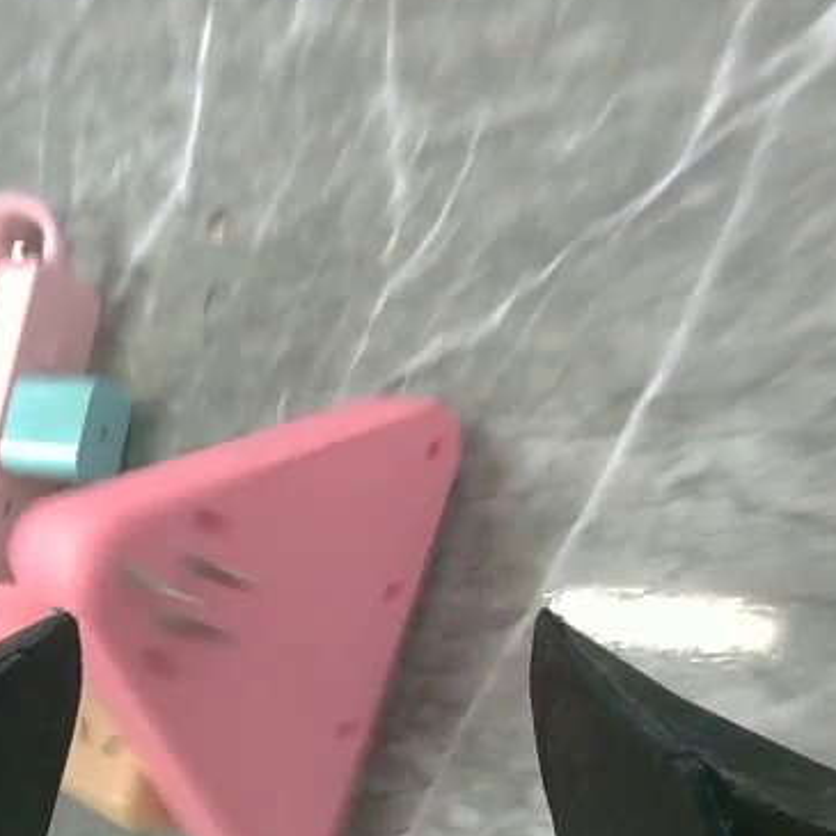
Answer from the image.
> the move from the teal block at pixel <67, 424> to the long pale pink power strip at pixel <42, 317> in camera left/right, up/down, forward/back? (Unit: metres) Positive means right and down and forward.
(-0.020, -0.050, 0.029)
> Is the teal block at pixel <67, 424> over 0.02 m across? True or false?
True
